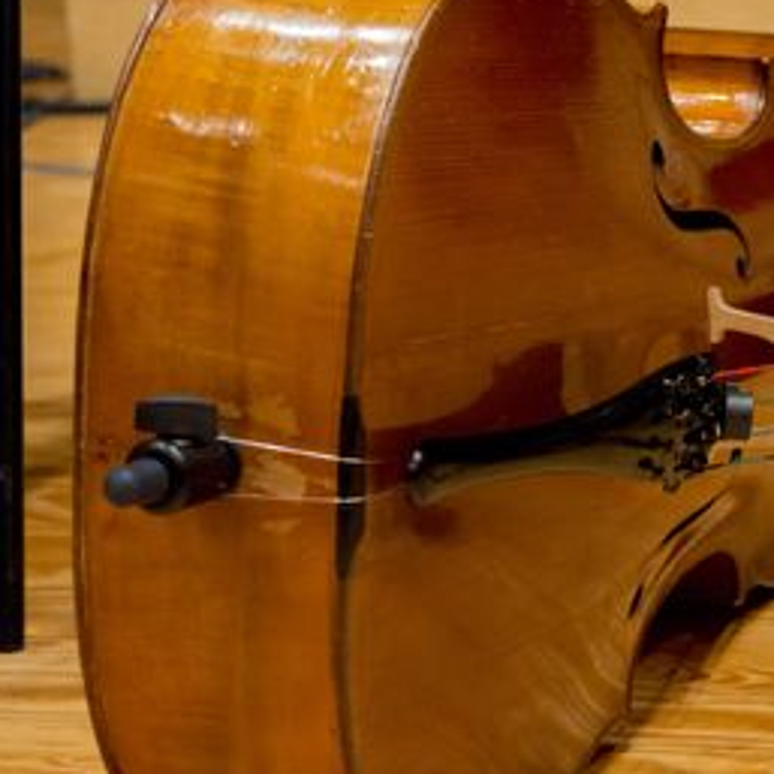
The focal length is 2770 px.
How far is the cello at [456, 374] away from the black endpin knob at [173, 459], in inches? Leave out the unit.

5.7

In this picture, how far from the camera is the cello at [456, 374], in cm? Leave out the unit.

130.8

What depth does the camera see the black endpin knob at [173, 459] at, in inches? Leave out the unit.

48.6

